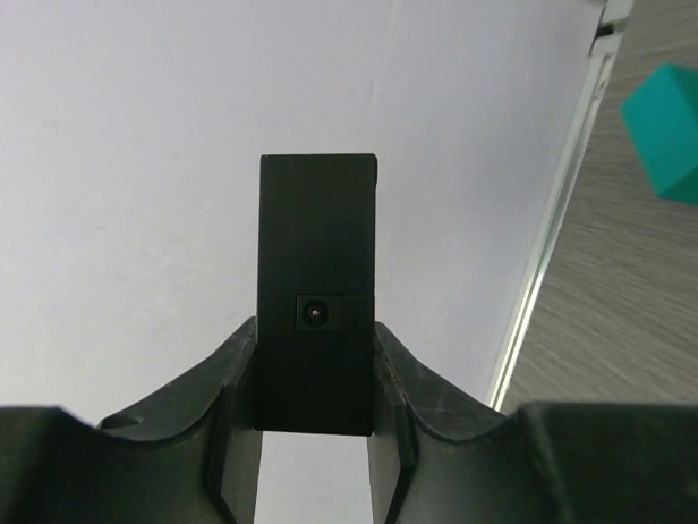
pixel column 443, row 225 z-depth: 35.5 cm
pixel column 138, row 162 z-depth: 30.0 cm
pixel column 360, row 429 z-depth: 11.1 cm
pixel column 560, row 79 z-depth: 33.6 cm
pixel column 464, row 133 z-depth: 33.8 cm
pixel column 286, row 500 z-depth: 39.5 cm
